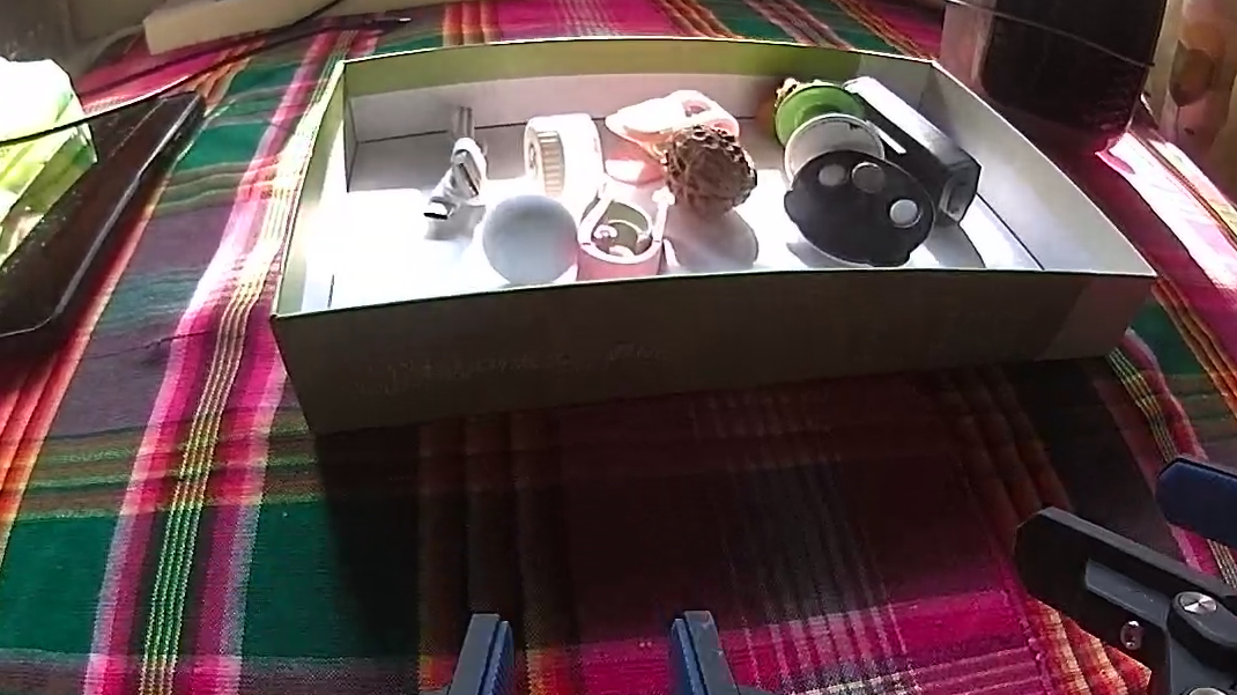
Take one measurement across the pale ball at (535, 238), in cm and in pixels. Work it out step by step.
Real size ≈ 2.4 cm
Opposite edges: (482, 243), (576, 235)
Size in the image = sqrt((576 - 482)^2 + (243 - 235)^2) = 94 px
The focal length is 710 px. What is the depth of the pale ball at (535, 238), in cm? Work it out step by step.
Distance = focal length * real size / size in the image = 710 * 2.4 / 94 = 18.1 cm
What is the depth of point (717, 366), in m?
0.16
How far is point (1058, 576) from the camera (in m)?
0.12
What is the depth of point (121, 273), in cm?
20.0
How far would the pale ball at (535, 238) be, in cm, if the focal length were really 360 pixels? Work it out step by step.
Distance = focal length * real size / size in the image = 360 * 2.4 / 94 = 9.2 cm
